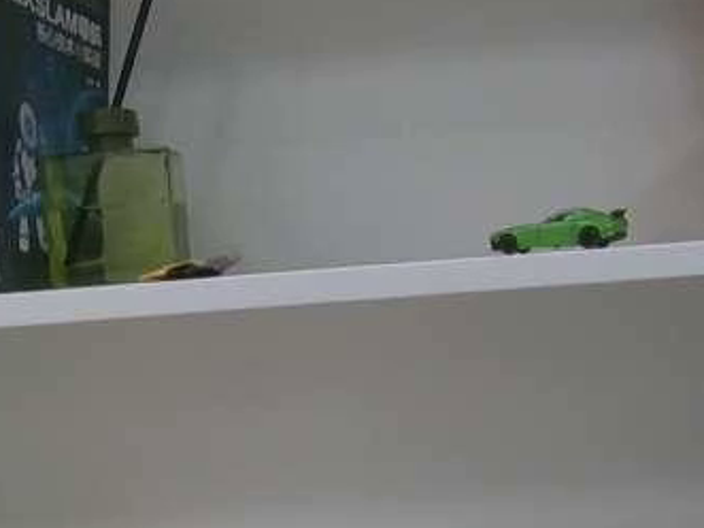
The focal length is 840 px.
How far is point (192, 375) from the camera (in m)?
0.706
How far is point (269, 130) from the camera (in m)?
0.677
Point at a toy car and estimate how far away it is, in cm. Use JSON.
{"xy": [560, 231], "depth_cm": 49.7}
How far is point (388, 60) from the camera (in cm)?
66.8
